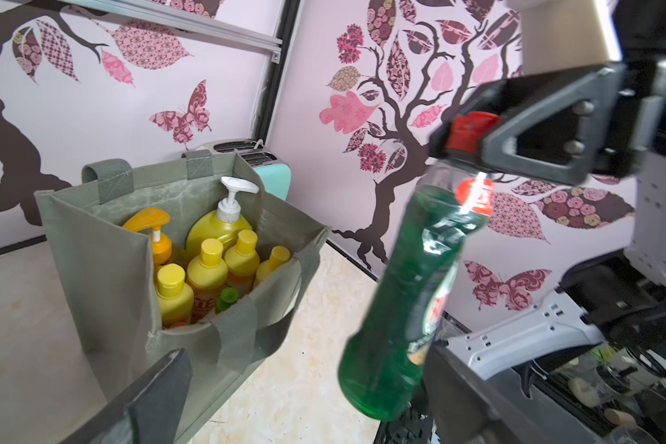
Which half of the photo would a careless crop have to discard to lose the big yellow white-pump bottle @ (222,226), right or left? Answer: left
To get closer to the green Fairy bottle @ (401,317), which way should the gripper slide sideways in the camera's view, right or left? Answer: right
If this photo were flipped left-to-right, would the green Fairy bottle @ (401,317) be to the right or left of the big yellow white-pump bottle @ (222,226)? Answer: left
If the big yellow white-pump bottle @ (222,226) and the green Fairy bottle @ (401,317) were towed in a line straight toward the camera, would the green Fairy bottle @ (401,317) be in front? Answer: yes
